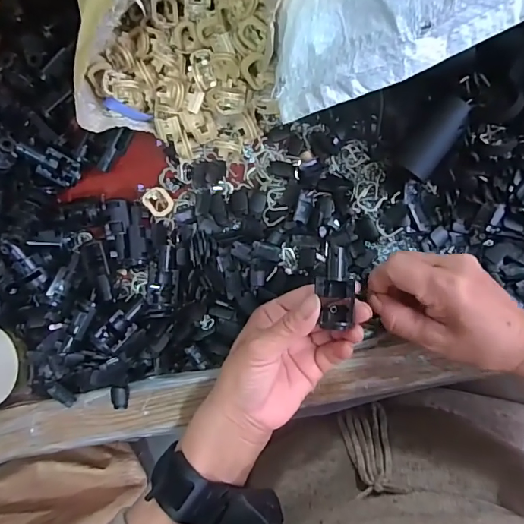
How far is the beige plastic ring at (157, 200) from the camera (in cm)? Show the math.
Edges: (147, 189), (169, 214)
Real span ≈ 3.0 cm
Apparent span = sqrt((169 - 147)^2 + (214 - 189)^2) = 33 px
Focal length ≈ 430 px
Distance = focal length * real span / apparent span = 430 * 3.0 / 33 = 39.1 cm
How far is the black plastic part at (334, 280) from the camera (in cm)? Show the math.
Edges: (336, 244), (333, 330)
Real span ≈ 5.7 cm
Apparent span = sqrt((336 - 333)^2 + (330 - 244)^2) = 86 px
Distance = focal length * real span / apparent span = 430 * 5.7 / 86 = 28.5 cm
